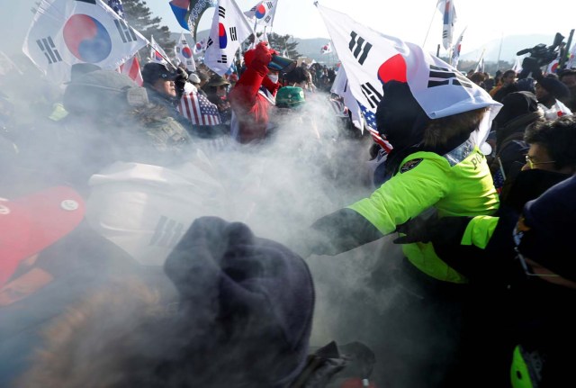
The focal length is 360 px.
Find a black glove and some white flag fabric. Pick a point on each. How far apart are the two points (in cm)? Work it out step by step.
Black glove: pixel (433, 230), depth ~ 120.8 cm
White flag fabric: pixel (401, 66), depth ~ 137.0 cm
Difference across the image ~ 60.9 cm
Depth difference = 137.0 - 120.8 = 16.2 cm
Distance = sqrt(difference across the image**2 + depth difference**2) = sqrt(60.9**2 + 16.2**2) = 63.0 cm
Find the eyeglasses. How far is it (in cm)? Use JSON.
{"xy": [528, 268], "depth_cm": 89.9}
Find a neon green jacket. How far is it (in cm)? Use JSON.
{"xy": [433, 190], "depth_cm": 110.5}
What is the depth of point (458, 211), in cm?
122.0
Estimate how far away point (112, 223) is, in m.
1.018
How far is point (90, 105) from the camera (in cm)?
130.2
